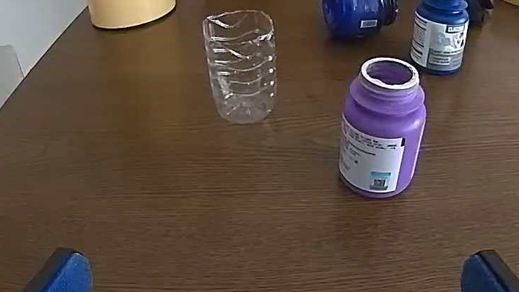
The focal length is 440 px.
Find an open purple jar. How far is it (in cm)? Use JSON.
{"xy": [379, 128], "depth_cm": 29.2}
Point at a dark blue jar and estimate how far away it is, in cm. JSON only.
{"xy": [357, 5], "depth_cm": 50.5}
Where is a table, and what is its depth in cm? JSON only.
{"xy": [207, 283], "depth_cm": 26.8}
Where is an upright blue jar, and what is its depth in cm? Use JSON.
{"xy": [440, 28], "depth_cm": 43.6}
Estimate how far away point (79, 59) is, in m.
0.54
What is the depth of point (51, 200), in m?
0.34
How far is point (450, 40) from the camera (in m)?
0.44
